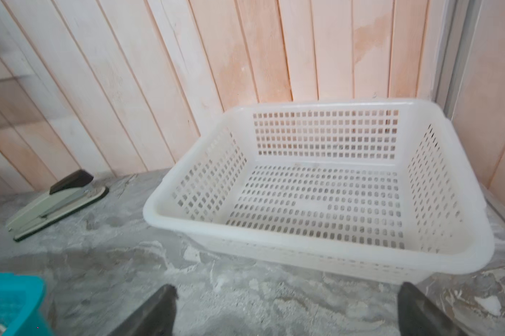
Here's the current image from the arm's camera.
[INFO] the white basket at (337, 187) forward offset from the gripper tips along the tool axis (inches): 10.6
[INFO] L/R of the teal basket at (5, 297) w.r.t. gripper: left
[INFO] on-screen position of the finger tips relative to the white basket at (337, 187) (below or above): below
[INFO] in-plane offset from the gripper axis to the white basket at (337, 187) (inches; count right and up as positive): (3.3, -5.1)
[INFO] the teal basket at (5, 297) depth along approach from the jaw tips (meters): 0.100
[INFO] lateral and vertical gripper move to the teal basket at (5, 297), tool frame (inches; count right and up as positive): (-11.1, -5.5)
